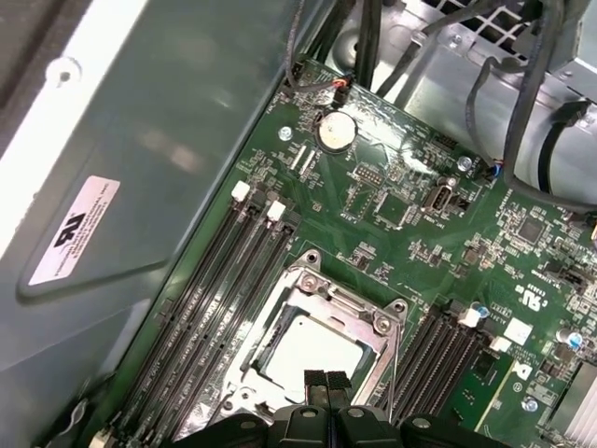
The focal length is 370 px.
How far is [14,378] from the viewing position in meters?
0.111

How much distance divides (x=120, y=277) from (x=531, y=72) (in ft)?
0.572

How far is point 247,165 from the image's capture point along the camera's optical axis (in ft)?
0.666

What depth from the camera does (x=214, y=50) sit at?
111 mm

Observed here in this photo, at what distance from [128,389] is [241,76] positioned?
0.173 meters

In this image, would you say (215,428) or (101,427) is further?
(101,427)

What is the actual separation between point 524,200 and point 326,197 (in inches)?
4.41

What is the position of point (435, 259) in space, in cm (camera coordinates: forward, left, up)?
(20.5, -7.7, -1.7)

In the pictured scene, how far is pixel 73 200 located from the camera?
8.4 centimetres

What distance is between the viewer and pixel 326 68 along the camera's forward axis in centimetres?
20.3

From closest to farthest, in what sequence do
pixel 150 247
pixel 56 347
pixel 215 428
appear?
1. pixel 215 428
2. pixel 56 347
3. pixel 150 247

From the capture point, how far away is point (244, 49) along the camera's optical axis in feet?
0.445

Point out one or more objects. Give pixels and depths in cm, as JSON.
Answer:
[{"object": "circuit board", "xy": [410, 253], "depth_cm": 20.5}]

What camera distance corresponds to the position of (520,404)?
0.207 metres

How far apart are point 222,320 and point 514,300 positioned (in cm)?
16.4

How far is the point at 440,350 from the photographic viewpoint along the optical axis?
201 millimetres

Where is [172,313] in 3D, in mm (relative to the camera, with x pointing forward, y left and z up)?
(200, 68, -45)

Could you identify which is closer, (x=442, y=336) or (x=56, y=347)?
(x=56, y=347)
